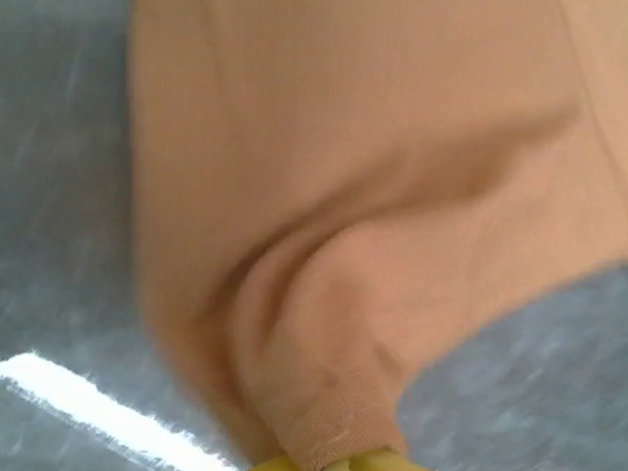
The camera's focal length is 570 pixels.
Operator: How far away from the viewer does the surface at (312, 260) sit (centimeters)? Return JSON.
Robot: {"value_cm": 13.8}
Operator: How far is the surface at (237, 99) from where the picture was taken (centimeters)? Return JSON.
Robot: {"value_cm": 12.6}
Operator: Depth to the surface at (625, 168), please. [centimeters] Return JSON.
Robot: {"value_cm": 17.5}
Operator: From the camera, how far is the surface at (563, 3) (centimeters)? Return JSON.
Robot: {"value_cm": 15.4}
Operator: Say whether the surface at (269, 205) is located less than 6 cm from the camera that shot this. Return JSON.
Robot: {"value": false}
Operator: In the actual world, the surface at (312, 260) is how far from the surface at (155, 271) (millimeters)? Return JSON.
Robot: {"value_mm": 37}
